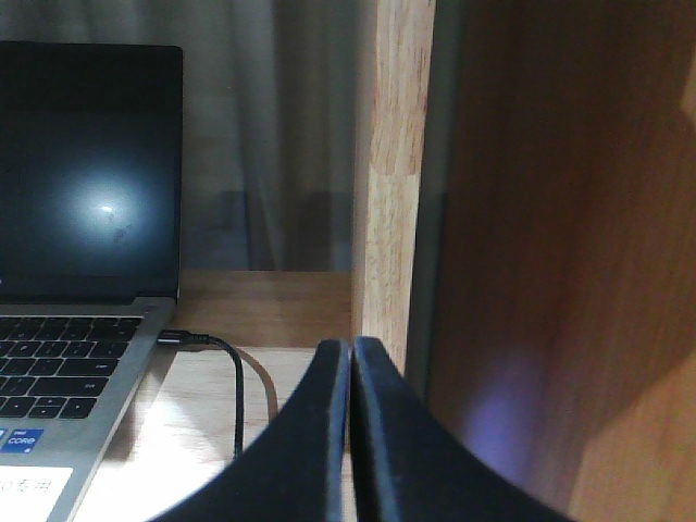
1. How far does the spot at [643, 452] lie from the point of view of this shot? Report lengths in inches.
approx. 12 inches
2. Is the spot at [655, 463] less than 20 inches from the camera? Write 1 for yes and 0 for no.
1
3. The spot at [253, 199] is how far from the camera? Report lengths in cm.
approx. 60 centimeters
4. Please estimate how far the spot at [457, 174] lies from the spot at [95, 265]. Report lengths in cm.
approx. 39 centimeters
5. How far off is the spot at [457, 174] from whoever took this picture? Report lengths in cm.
approx. 62 centimeters
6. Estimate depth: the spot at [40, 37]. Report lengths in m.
approx. 0.52 meters
